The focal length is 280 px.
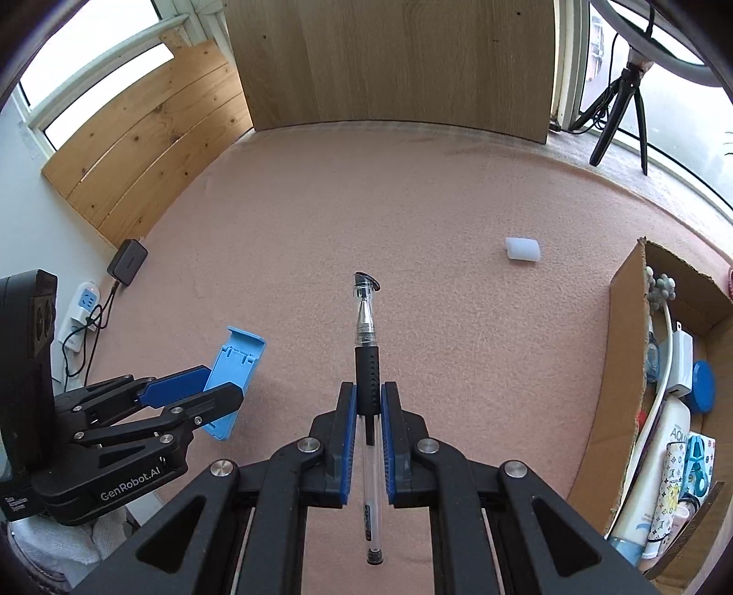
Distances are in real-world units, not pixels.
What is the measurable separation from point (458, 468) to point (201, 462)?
0.223 meters

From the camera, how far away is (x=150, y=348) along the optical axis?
25.6cm

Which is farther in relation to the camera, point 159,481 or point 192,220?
point 192,220

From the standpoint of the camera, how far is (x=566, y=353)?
17.5 centimetres

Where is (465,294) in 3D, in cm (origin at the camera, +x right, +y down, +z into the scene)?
(7.7, -1.9, 21.4)

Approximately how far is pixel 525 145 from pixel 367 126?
0.248 metres

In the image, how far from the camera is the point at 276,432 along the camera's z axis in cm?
19.2

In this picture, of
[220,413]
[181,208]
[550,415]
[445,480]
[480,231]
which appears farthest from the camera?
[181,208]

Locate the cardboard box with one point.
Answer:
(628, 348)

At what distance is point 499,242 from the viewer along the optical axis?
23.1 centimetres

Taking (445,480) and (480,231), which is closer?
(445,480)

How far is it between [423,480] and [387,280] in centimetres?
18.3

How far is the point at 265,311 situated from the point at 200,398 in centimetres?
12.5

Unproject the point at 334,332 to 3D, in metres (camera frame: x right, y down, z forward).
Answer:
(-0.026, 0.012, 0.221)

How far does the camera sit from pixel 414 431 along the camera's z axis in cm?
8.6

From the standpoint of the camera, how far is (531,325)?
192mm

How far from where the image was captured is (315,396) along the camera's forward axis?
7.86 inches

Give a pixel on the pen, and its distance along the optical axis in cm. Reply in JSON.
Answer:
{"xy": [367, 366], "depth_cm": 11.8}

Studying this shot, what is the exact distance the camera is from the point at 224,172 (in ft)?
1.327
